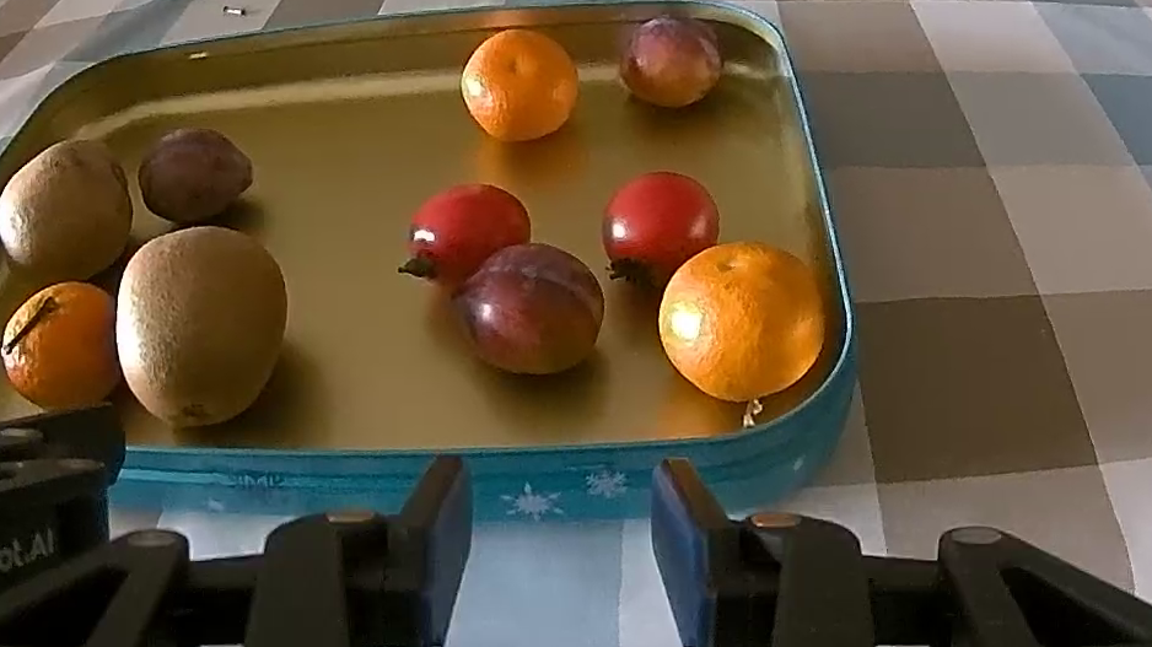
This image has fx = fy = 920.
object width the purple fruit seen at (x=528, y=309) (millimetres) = 37
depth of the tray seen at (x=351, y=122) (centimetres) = 35.7
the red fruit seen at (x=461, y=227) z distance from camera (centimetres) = 26.8
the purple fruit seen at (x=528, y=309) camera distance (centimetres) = 23.8
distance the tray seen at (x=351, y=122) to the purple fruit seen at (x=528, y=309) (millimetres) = 156
